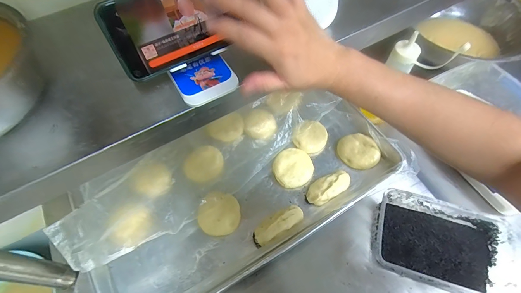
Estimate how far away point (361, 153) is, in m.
0.60
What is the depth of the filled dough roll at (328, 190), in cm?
56.8
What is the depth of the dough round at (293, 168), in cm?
60.6
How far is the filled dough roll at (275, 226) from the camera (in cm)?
53.4
